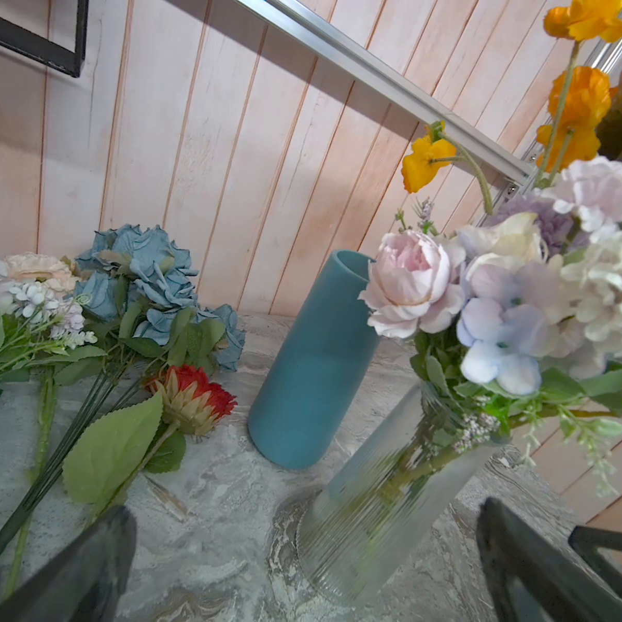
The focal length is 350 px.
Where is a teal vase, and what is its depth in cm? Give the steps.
Pixel: (308, 365)
Opposite edges: (284, 341), (361, 380)
Span in pixels = √((361 − 284)² + (380 − 341)²) = 86 px
Physical span ≈ 8.3 cm
Depth = focal length × physical span ÷ span in pixels = 350 × 8.3 ÷ 86 = 33.8 cm
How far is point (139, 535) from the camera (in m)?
0.276
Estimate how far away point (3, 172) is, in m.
0.392
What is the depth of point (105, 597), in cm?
8.2
